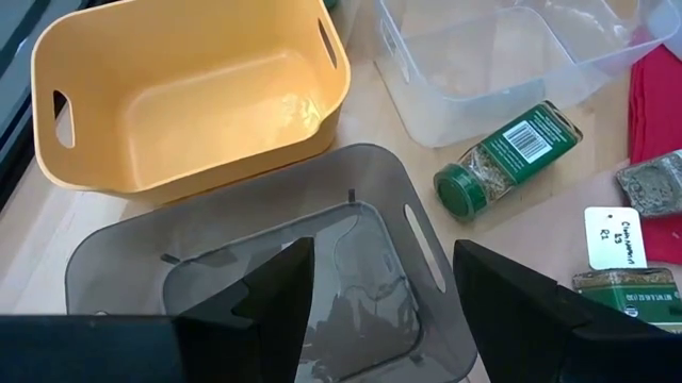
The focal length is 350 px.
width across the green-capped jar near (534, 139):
0.040 meters
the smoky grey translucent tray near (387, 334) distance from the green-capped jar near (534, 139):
0.178 meters
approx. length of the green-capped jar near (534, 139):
0.113 meters
